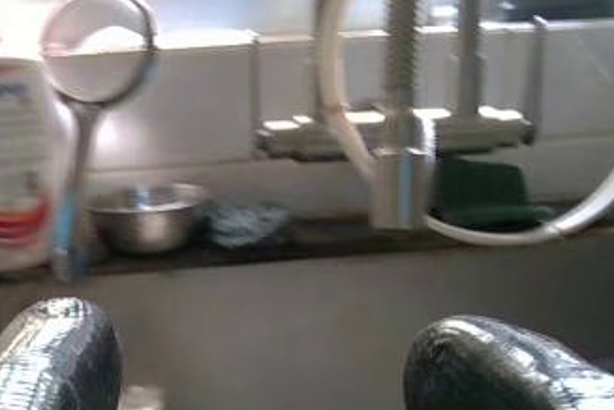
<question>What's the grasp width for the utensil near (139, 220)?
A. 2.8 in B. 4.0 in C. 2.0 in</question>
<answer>A. 2.8 in</answer>
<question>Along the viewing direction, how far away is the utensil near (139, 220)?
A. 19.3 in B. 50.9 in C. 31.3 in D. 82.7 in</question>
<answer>A. 19.3 in</answer>
